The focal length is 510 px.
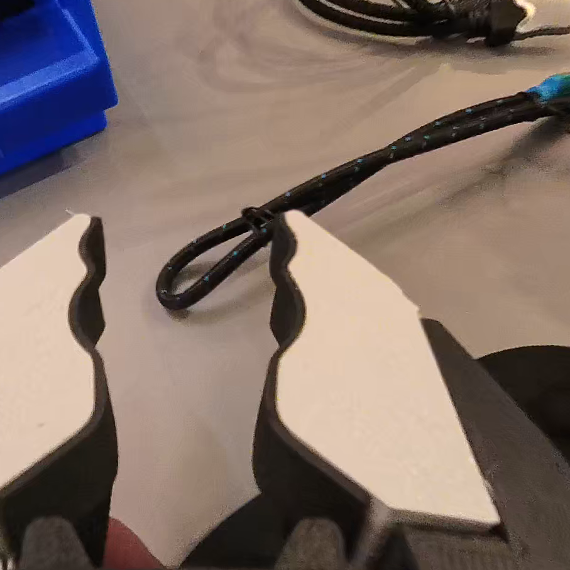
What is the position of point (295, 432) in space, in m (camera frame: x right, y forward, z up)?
(0.000, 0.073, -0.020)

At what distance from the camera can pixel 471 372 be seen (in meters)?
0.09

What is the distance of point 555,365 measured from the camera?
181 mm

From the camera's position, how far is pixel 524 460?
0.249 ft

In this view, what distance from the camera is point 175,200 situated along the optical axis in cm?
23.6

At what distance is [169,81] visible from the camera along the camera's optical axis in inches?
10.96

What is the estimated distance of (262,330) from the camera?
0.668ft

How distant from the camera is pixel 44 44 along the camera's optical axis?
29.3cm

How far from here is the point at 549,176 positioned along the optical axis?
24.0 cm

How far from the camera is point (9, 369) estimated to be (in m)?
0.07
